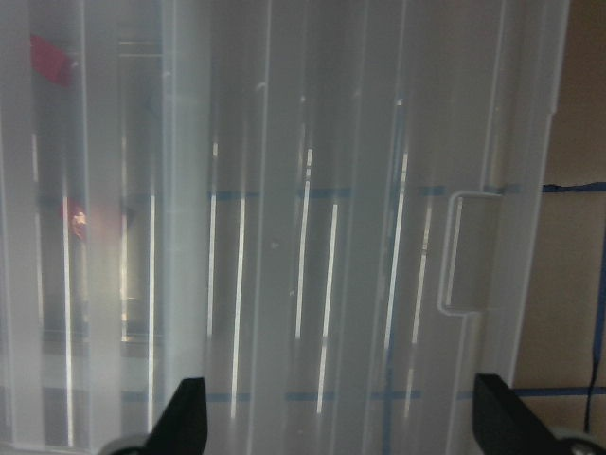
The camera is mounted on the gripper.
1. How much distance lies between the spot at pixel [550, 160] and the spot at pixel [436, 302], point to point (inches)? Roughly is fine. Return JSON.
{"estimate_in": 8}
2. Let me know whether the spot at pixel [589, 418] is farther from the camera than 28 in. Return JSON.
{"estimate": false}
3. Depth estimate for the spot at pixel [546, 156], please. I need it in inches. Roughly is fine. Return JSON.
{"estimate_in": 18}
